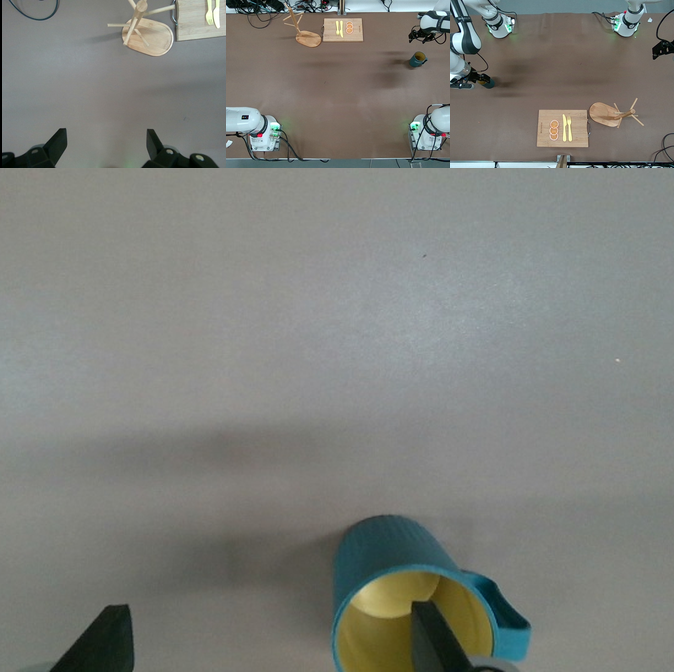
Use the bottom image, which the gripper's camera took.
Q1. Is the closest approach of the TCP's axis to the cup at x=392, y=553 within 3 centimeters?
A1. no

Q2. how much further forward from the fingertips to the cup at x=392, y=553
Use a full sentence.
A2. Moving straight along its axis, the tool tip reaches the level of the cup at x=392, y=553 after 83 millimeters.

